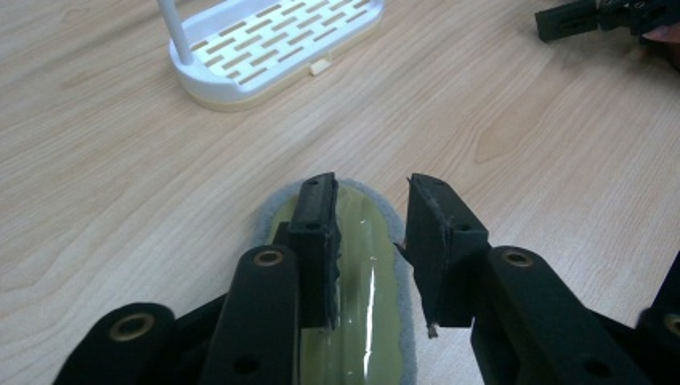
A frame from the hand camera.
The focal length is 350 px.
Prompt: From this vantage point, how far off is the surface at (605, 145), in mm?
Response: 244 millimeters

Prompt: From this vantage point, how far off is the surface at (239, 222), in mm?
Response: 197 millimeters

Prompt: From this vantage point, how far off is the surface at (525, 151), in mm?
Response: 235 millimeters

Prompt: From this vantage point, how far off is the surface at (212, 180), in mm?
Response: 207 millimeters

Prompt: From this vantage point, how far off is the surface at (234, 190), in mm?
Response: 206 millimeters

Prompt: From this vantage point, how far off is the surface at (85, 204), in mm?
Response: 195 millimeters

